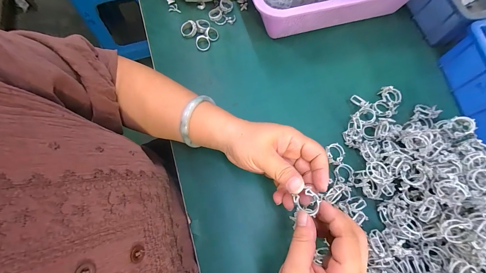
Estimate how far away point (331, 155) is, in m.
0.305
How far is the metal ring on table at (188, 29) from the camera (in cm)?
38.0
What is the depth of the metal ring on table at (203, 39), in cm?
37.6
